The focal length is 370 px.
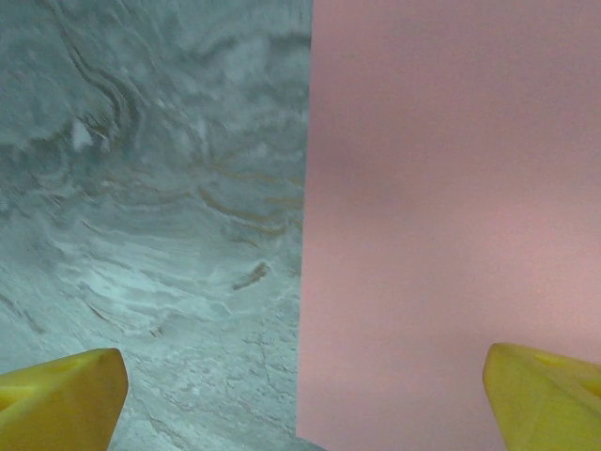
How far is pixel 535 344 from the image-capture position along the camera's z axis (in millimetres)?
108

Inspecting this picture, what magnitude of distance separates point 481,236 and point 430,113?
0.137 ft

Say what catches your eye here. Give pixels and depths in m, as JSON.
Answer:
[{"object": "pink square paper sheet", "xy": [451, 216], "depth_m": 0.116}]

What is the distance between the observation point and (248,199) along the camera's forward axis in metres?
0.159

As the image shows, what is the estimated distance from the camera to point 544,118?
3.94 inches

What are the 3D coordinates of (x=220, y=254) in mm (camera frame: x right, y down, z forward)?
(-38, 13, 172)

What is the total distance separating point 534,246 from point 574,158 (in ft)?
0.085

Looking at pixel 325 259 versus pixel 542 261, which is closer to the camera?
pixel 542 261

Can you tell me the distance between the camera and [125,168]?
0.203 meters

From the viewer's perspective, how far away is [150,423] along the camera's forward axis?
0.221 meters

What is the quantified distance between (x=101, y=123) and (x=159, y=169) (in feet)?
0.183

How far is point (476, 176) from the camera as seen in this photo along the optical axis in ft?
0.364

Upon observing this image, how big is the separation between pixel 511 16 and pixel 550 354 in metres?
0.090

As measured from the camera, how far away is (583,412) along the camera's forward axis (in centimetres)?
6.3

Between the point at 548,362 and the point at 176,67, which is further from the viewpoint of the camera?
the point at 176,67

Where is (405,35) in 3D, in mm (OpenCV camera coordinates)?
(33, -61, 117)

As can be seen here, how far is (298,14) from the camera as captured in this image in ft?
0.445

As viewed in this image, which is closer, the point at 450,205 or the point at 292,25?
the point at 450,205
